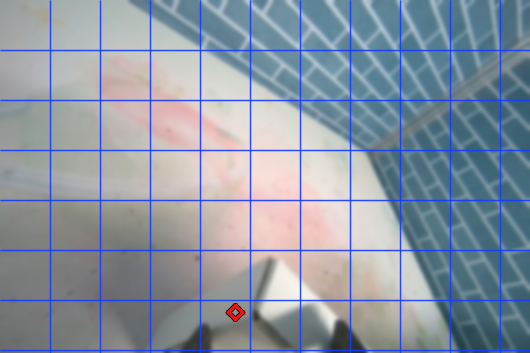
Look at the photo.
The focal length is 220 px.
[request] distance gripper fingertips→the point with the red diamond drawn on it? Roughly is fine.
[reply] 18 millimetres
